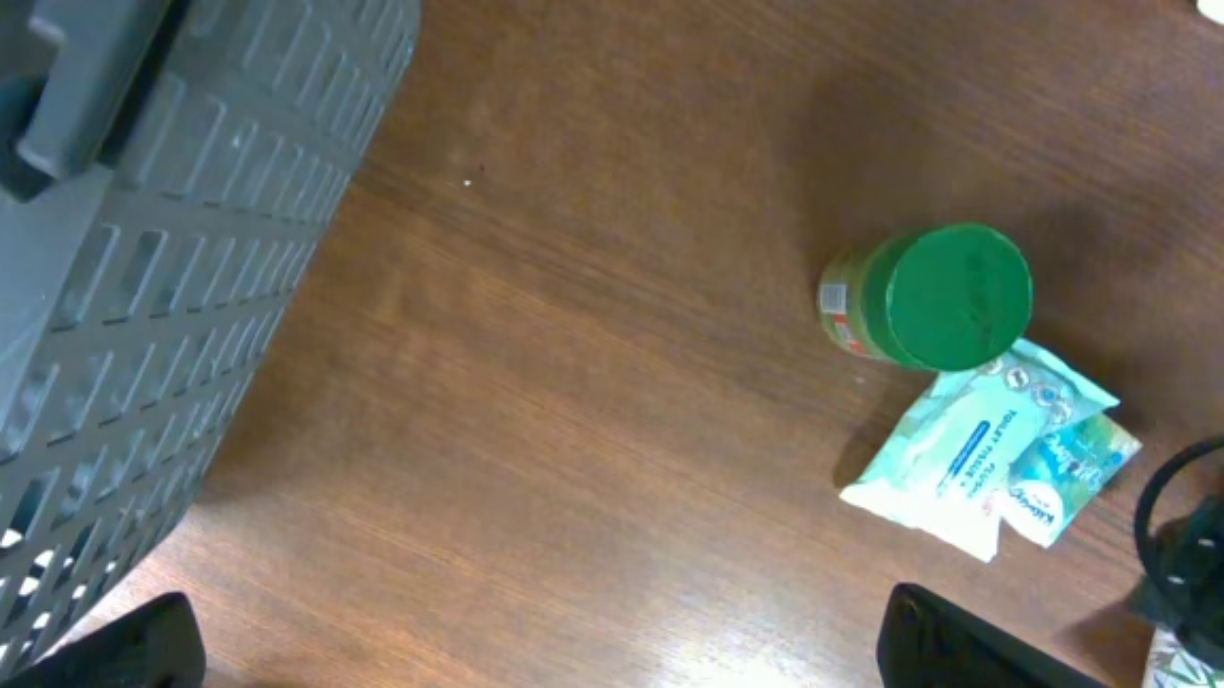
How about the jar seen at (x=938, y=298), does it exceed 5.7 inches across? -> No.
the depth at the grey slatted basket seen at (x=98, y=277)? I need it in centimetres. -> The distance between the lens and the grey slatted basket seen at (x=98, y=277) is 16.5 centimetres.
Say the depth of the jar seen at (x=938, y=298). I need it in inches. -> Relative to the camera, the jar seen at (x=938, y=298) sits at a depth of 12.0 inches.
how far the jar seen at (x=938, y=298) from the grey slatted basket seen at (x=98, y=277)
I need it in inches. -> The estimated distance from the grey slatted basket seen at (x=98, y=277) to the jar seen at (x=938, y=298) is 12.4 inches.
